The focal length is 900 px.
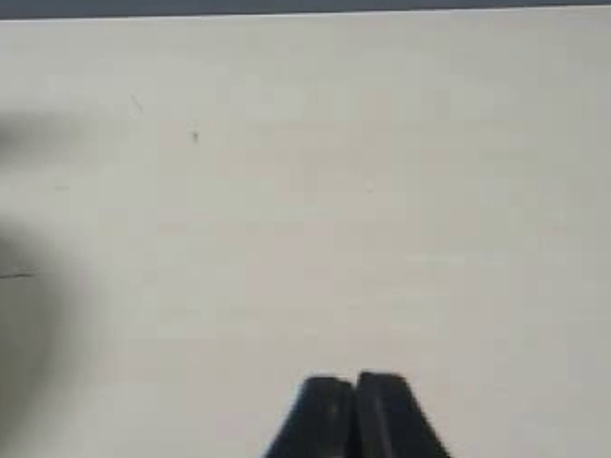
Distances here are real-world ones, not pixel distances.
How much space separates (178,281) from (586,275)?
19.0 cm

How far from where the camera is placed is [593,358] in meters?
0.374

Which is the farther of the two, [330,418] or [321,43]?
[321,43]

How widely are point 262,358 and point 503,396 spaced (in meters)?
0.101

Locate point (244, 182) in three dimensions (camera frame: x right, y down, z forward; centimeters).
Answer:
(-3.3, -2.5, 48.8)

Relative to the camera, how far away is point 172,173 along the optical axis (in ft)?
1.637

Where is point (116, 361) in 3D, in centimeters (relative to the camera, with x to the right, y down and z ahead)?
(-7.9, 5.5, 38.5)

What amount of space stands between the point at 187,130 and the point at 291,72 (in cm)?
9.3

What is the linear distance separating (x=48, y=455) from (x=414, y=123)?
28.6 cm

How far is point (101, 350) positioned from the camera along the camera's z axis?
0.390m

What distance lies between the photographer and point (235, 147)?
517mm

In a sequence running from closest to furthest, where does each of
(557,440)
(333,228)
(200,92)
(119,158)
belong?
(557,440) < (333,228) < (119,158) < (200,92)

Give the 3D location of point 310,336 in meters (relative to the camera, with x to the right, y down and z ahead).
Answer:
(0.002, 0.046, 0.392)

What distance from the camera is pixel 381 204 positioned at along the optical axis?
468mm

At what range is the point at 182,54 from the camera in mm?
616

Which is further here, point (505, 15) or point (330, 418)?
point (505, 15)

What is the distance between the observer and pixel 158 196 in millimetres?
480

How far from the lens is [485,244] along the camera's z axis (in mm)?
437

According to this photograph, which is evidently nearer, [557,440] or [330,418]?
[330,418]

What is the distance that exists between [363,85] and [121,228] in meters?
0.194

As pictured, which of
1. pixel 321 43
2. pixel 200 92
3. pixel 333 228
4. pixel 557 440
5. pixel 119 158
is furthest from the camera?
pixel 321 43

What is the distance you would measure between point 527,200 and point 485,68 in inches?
5.89

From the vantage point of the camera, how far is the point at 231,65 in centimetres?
60.2
